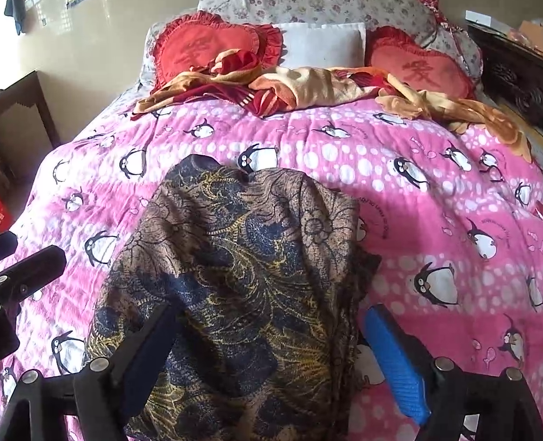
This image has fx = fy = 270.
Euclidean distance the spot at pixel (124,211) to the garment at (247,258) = 0.206 meters
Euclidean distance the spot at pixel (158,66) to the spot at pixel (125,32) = 0.594 meters
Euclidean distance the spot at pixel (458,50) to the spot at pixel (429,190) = 0.951 meters
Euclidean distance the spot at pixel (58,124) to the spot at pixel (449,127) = 2.008 meters
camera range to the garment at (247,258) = 0.218 meters
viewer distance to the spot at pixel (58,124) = 1.296 meters
